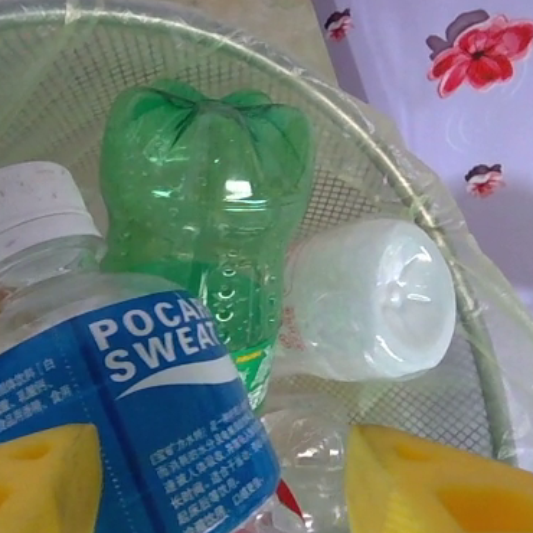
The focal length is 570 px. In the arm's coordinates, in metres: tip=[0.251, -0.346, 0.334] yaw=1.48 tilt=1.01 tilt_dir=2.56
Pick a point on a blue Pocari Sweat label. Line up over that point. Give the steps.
Blue Pocari Sweat label: at (139, 369)
Spot straight below the gripper: (171, 418)
Gap right in the picture ≈ -0.006 m
Gap up in the picture ≈ 0.009 m
Picture right, in the arm's axes = (cos(yaw), sin(yaw)) = (cos(1.48), sin(1.48)) = (0.091, 0.996)
Picture up, in the arm's axes = (-sin(yaw), cos(yaw)) = (-0.996, 0.091)
Move = gap right × picture right + gap up × picture up = -0.006 × (0.091, 0.996) + 0.009 × (-0.996, 0.091) = (-0.010, -0.005) m
Target = tip + move = (0.251, -0.346) + (-0.010, -0.005) = (0.241, -0.351) m
Length of the move = √((-0.010)² + (-0.005)²) = 0.011 m
Already lined up (within 0.02 m)? 0.011 < 0.02, so yes
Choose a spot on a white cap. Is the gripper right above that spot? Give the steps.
White cap: at (23, 205)
Spot straight below the gripper: (171, 418)
Gap right in the picture ≈ -0.025 m
Gap up in the picture ≈ 0.045 m
Picture right, in the arm's axes = (cos(yaw), sin(yaw)) = (cos(1.48), sin(1.48)) = (0.091, 0.996)
Picture up, in the arm's axes = (-sin(yaw), cos(yaw)) = (-0.996, 0.091)
Move = gap right × picture right + gap up × picture up = -0.025 × (0.091, 0.996) + 0.045 × (-0.996, 0.091) = (-0.047, -0.021) m
Target = tip + move = (0.251, -0.346) + (-0.047, -0.021) = (0.204, -0.367) m
Length of the move = √((-0.047)² + (-0.021)²) = 0.051 m
Lined up (within 0.02 m)? 0.051 ≥ 0.02, so no
